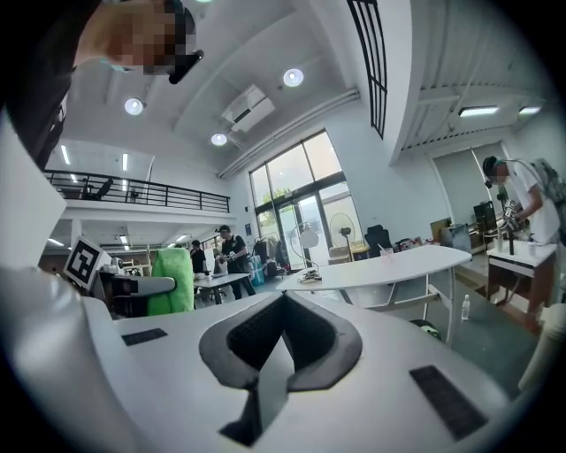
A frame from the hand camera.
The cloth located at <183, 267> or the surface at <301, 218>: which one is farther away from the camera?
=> surface at <301, 218>
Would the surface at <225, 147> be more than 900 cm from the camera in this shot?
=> No
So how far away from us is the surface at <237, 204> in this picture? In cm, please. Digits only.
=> 558
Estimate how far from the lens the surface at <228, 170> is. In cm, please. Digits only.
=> 546
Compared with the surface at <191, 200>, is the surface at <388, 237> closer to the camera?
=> Yes
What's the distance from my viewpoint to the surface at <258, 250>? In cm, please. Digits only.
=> 457
